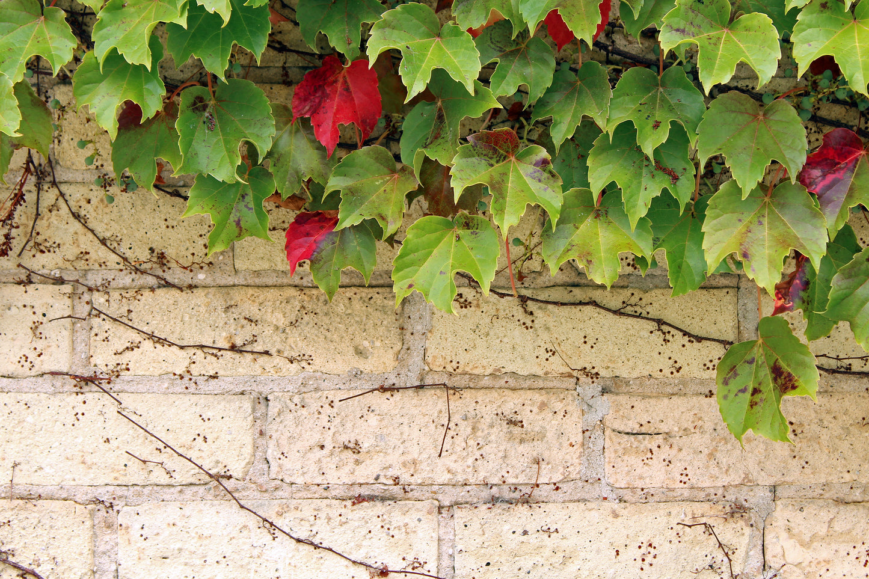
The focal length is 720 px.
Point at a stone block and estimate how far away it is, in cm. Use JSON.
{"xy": [272, 549], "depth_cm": 69.8}
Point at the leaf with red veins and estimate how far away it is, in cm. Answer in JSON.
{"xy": [338, 99], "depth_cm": 58.1}
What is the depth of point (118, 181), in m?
0.669
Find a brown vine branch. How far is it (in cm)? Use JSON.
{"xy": [98, 237], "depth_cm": 68.2}
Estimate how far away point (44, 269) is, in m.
0.684
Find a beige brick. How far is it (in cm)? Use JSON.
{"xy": [419, 438], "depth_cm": 69.9}
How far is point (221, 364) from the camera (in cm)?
69.2
